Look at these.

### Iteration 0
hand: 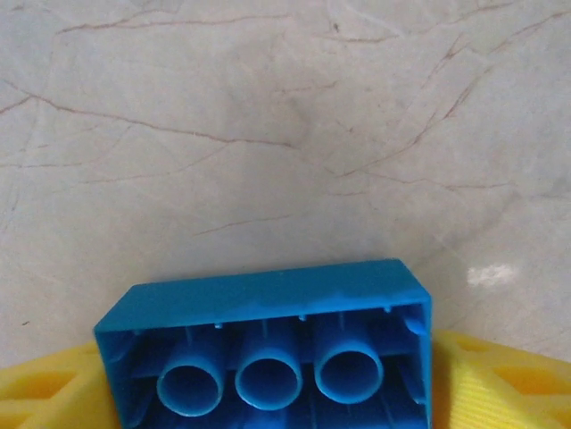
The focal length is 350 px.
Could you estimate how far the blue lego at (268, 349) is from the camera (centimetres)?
6.9 cm

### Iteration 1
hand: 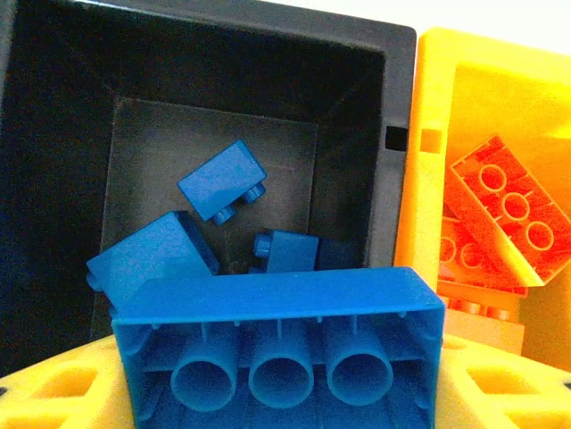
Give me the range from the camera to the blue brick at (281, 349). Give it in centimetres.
6.6 cm
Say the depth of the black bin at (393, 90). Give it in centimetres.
10.2 cm
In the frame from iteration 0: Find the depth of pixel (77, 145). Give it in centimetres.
8.0 cm

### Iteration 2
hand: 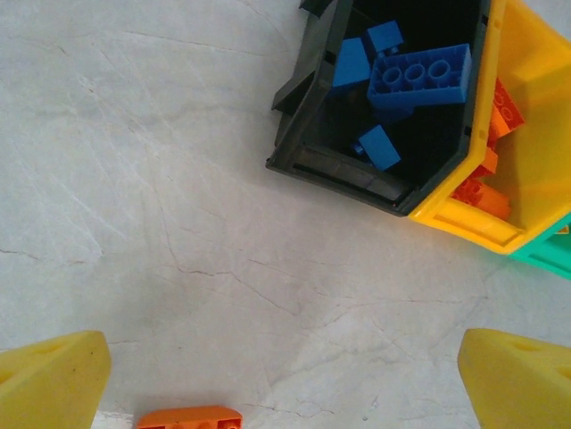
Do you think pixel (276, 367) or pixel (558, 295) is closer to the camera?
pixel (276, 367)
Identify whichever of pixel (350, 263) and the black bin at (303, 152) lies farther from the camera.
pixel (350, 263)
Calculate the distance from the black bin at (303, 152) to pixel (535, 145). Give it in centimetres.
22.9 cm

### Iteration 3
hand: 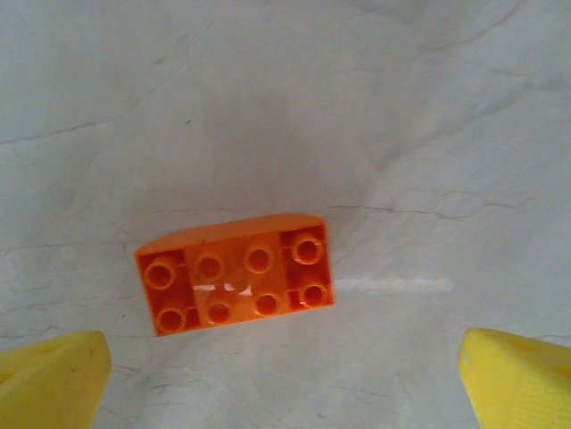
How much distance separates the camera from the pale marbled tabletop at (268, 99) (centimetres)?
12.3 cm
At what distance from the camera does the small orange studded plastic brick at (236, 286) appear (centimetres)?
11.8 cm
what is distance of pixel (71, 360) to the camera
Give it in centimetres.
7.8 cm

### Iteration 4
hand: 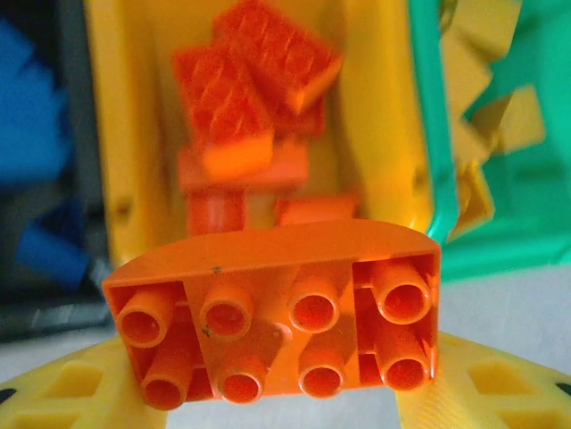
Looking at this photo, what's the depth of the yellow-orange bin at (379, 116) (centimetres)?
15.3 cm
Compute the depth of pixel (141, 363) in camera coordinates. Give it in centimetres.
7.0 cm
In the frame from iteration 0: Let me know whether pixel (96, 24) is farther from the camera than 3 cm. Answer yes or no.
yes
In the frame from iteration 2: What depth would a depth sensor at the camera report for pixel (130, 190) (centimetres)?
22.3 cm
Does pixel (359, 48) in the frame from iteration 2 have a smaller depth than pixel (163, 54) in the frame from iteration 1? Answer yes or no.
no
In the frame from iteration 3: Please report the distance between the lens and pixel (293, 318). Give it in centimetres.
14.5 cm
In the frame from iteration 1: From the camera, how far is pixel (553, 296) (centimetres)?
16.9 cm
